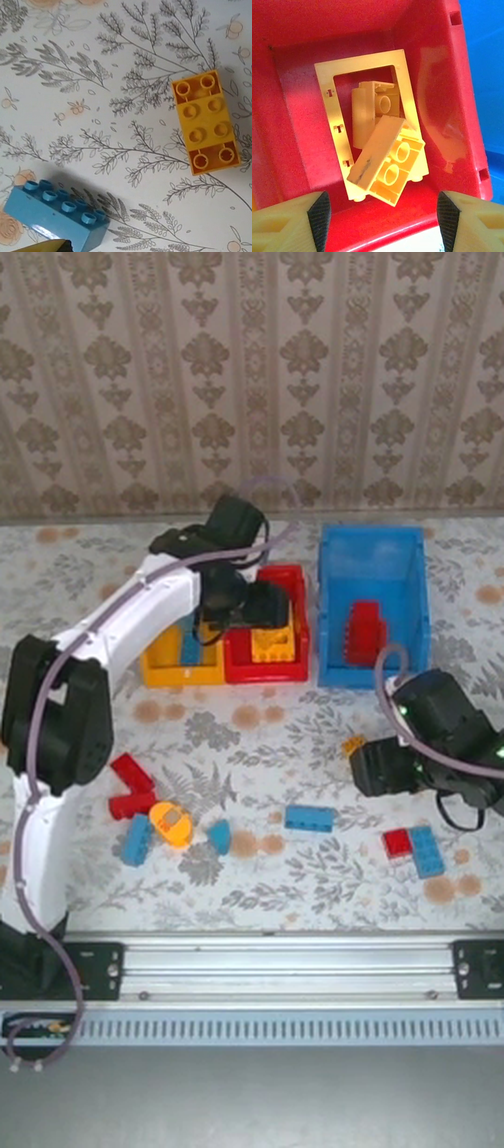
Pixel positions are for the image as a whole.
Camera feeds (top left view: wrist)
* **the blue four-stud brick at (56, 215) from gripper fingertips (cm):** 12.4
